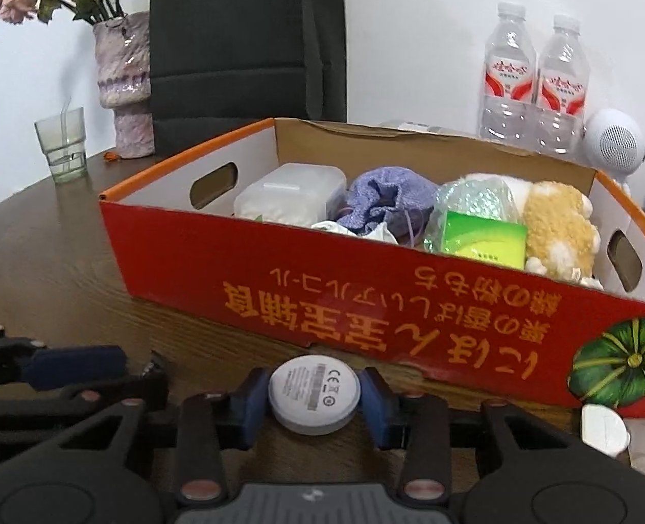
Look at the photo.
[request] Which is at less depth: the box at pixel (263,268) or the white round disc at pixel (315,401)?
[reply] white round disc
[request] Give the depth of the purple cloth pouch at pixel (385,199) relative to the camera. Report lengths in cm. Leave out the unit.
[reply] 24.3
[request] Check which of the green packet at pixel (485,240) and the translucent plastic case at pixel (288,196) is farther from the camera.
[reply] translucent plastic case
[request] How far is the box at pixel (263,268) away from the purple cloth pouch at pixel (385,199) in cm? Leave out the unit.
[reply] 11.0
